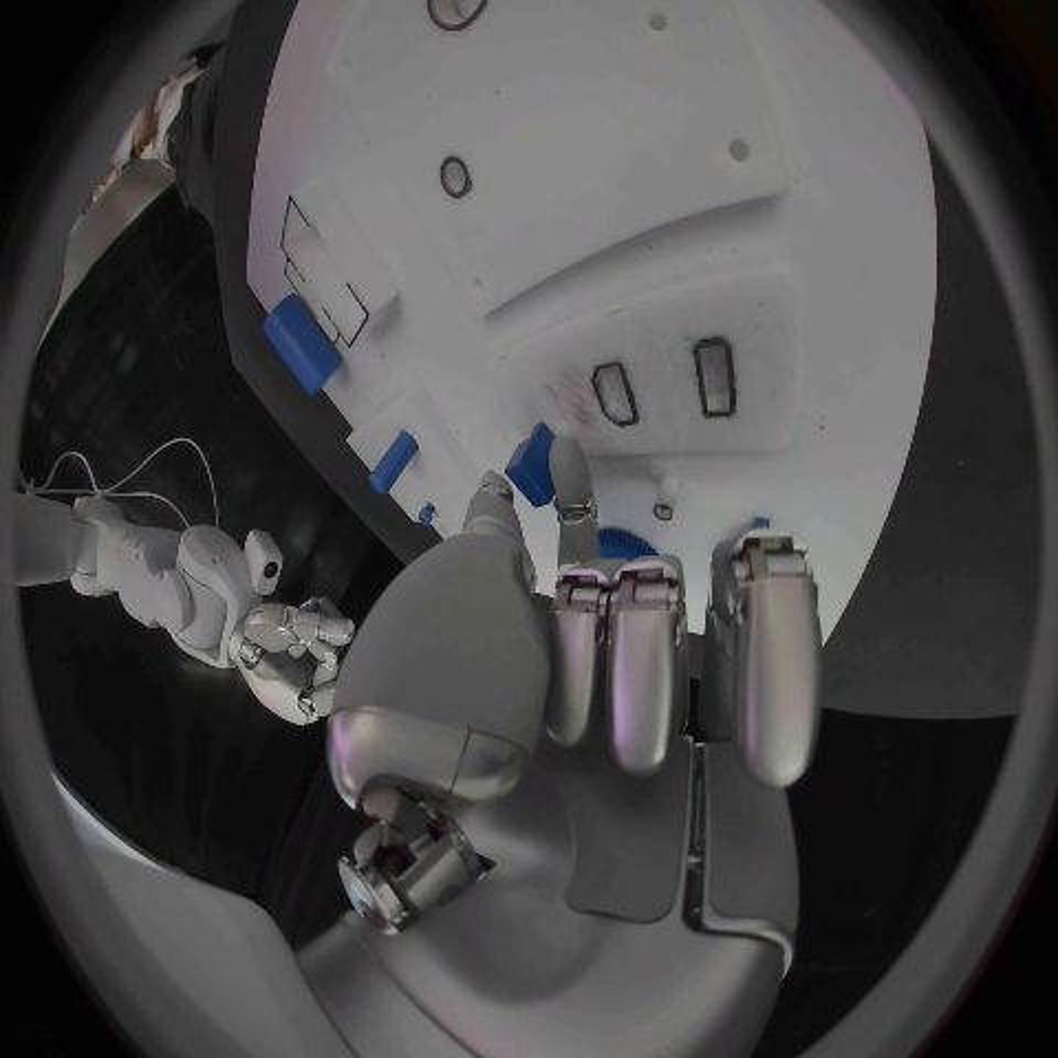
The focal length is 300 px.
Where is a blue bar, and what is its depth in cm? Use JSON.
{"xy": [406, 446], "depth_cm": 18.9}
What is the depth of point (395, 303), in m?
0.129
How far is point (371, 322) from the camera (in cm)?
14.6
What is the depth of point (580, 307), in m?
0.094
